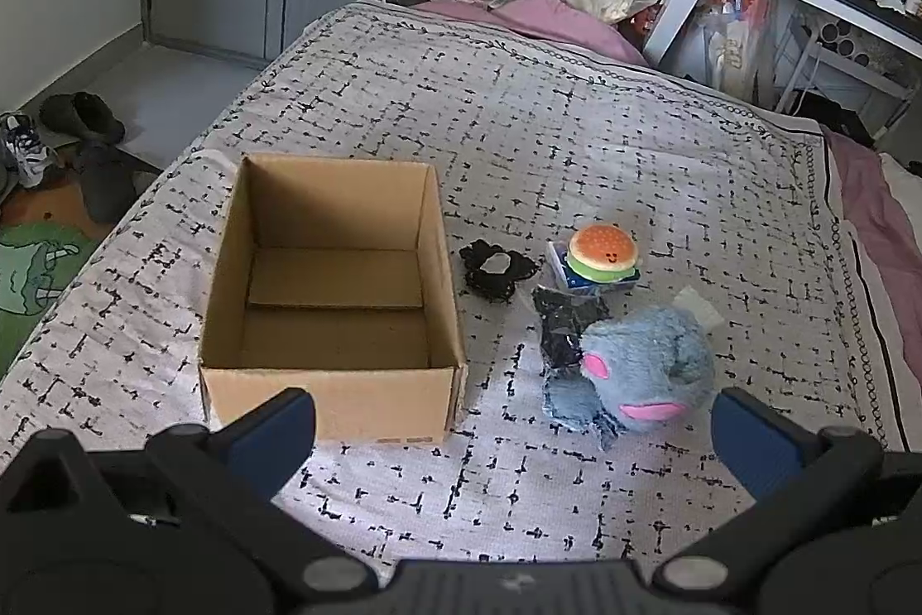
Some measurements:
Input: To place the fluffy blue plush at the horizontal centre of the image, should we move it left or right?
Output: left
Input: Direction check: does moving the brown cardboard box at (332, 285) to the fluffy blue plush mean going left or right in the image?
Output: right
